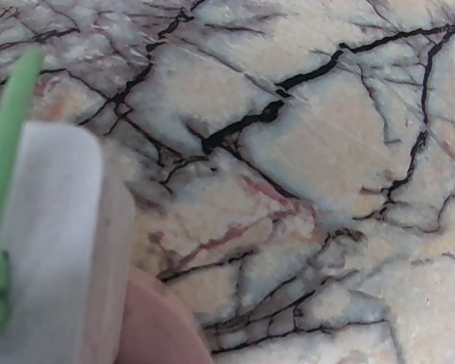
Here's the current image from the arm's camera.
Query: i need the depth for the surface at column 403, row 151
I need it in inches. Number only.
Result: 6.3
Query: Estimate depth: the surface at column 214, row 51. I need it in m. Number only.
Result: 0.155
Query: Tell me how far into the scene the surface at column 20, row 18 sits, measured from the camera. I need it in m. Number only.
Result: 0.147
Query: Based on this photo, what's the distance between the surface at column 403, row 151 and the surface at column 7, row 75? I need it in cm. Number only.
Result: 16.6
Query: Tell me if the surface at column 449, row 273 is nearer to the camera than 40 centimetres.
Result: Yes
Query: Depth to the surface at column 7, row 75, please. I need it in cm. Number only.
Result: 14.3
